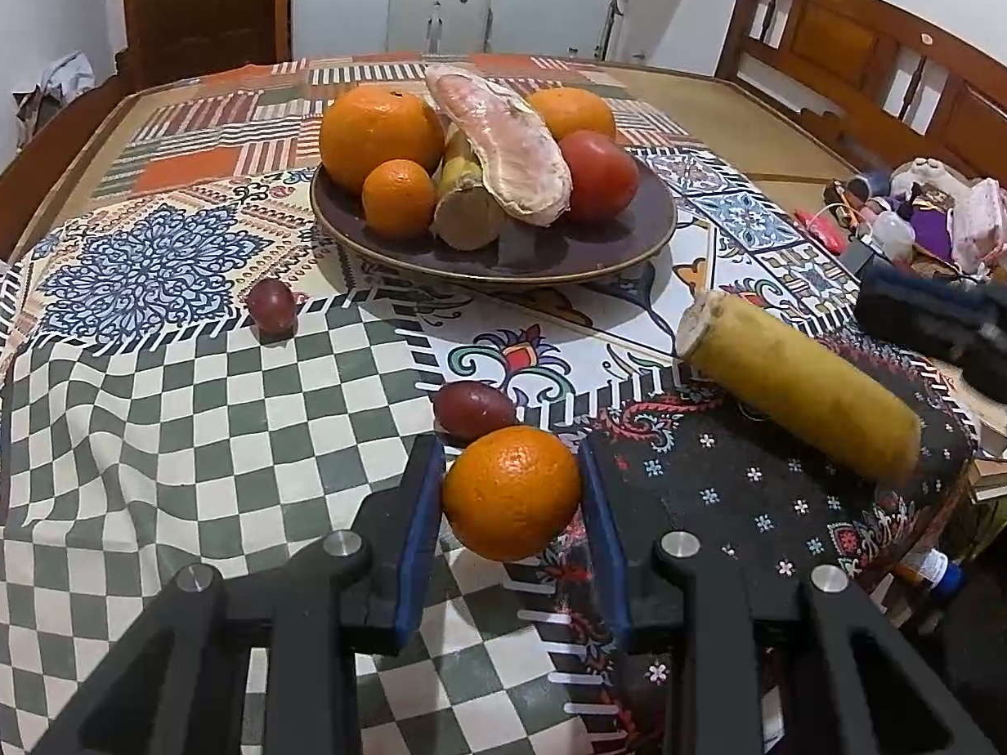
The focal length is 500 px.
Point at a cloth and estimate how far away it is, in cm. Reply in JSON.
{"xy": [102, 372], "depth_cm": 15.8}
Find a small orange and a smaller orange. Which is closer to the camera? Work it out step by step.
Small orange: at (511, 489), depth ~ 10.2 cm
Smaller orange: at (397, 187), depth ~ 21.0 cm
Comparison: 10.2 < 21.0
Answer: small orange
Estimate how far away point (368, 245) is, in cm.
21.6
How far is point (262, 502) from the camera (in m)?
0.137
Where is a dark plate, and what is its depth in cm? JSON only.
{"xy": [561, 253], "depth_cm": 23.7}
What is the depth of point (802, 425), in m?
0.160
